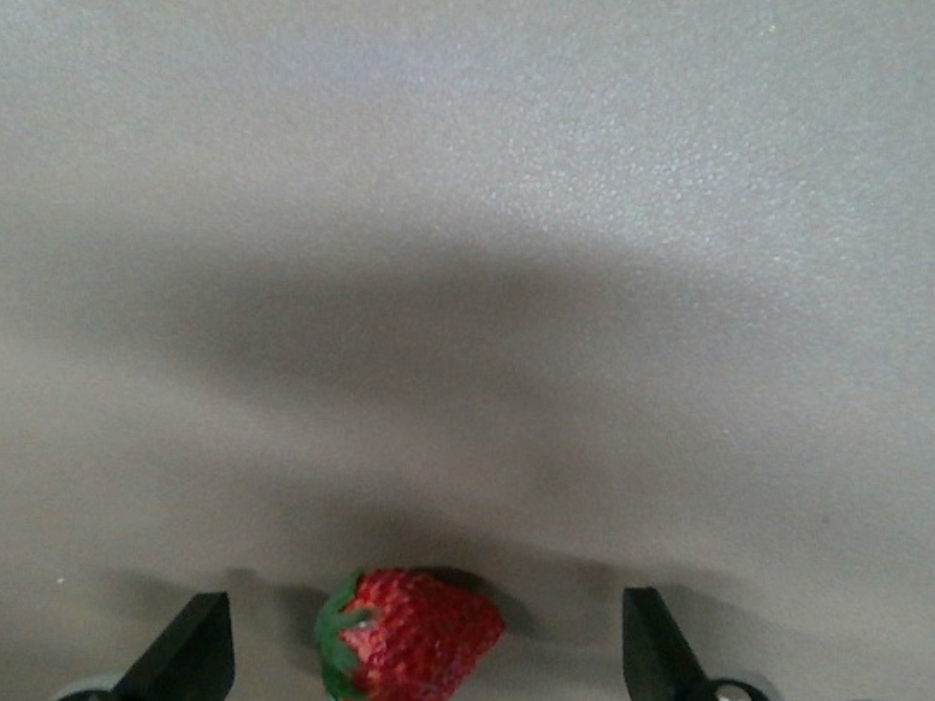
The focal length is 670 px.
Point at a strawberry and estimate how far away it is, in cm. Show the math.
Pixel: (402, 636)
Endpoints: (339, 589), (456, 688)
Span in the image = √((456 - 339)² + (688 - 589)²) = 153 px
Physical span ≈ 3.3 cm
Depth = focal length · physical span / span in the image = 670 · 3.3 / 153 = 14.5 cm
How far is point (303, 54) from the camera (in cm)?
13.5
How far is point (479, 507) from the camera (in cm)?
15.0
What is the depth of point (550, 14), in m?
0.129
